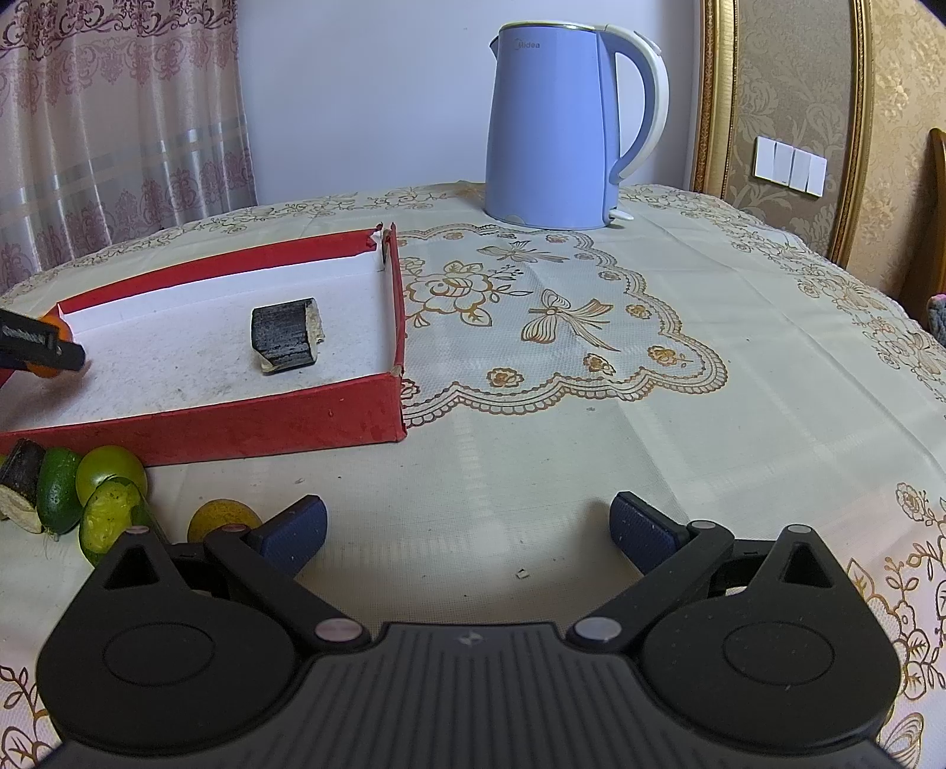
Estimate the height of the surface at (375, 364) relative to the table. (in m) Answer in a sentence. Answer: Relative to the table, the height of the surface at (375, 364) is 0.00m.
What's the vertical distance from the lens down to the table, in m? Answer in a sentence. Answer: The camera is 0.13m above the table.
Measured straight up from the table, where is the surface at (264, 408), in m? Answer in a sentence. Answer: Relative to the table, the height of the surface at (264, 408) is 0.03m.
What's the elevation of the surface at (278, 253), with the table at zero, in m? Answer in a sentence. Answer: The surface at (278, 253) is 0.03m above the table.
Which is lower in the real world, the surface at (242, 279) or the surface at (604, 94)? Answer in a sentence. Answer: The one that's lower is the surface at (242, 279).
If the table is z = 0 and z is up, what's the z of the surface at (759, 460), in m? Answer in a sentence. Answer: Relative to the table, the height of the surface at (759, 460) is 0.00m.
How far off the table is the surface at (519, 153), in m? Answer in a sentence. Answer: The surface at (519, 153) is 0.07m above the table.
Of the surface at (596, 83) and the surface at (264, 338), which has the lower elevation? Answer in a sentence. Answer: Of the surface at (596, 83) and the surface at (264, 338), the surface at (264, 338) is lower.
